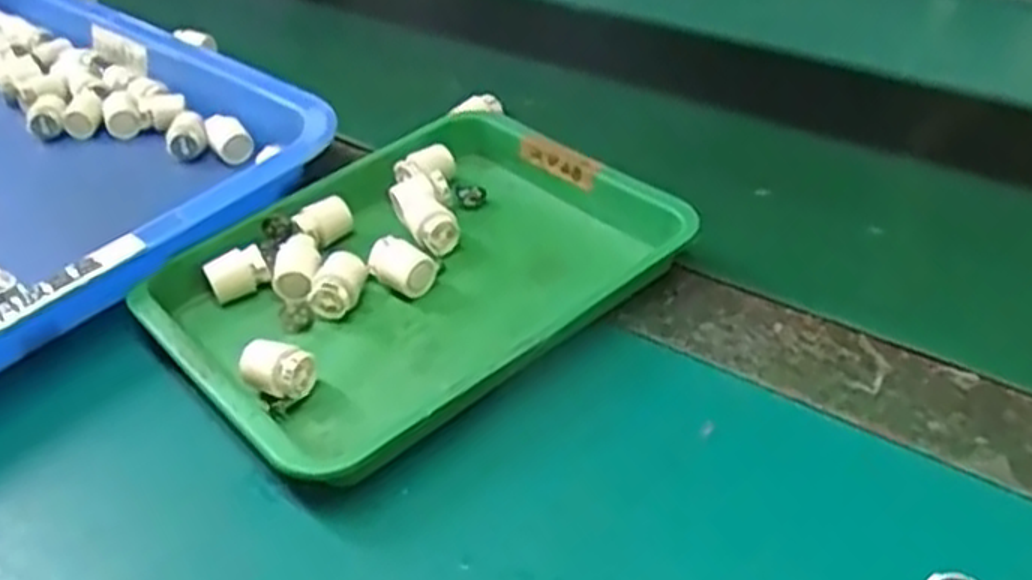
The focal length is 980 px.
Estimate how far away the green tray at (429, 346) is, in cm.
44.0
